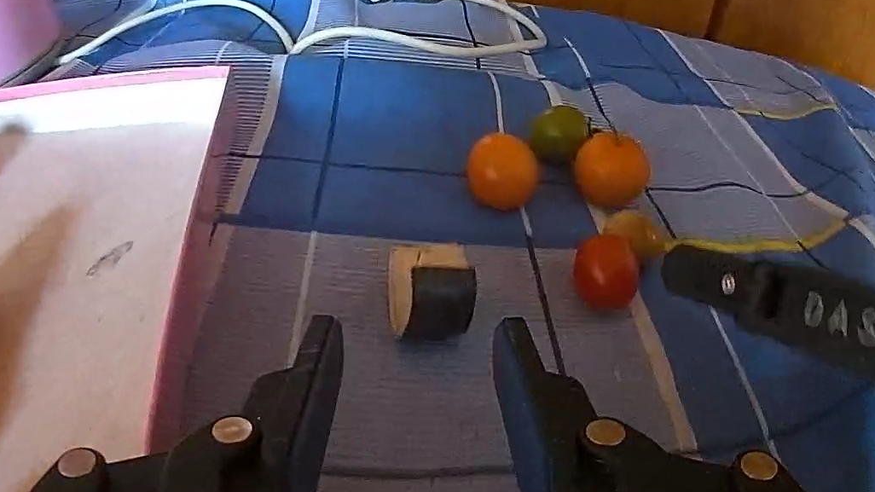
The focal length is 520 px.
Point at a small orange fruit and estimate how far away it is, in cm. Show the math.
Location: (502, 165)
Edge pixels: (490, 206), (513, 136)
Size in the image = sqrt((513 - 490)^2 + (206 - 136)^2) = 74 px
Physical size: about 3.4 cm
Depth = focal length * physical size / size in the image = 520 * 3.4 / 74 = 23.9 cm
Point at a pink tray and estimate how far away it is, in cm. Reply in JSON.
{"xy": [85, 185], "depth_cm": 21.9}
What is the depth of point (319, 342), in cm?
10.4
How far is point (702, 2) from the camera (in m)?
0.491
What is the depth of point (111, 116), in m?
0.255
